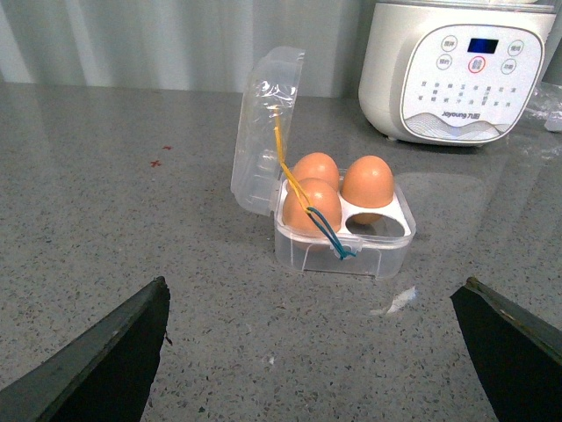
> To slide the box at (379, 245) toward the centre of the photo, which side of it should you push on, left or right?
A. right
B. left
A
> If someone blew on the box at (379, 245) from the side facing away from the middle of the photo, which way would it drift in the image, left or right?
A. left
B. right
A
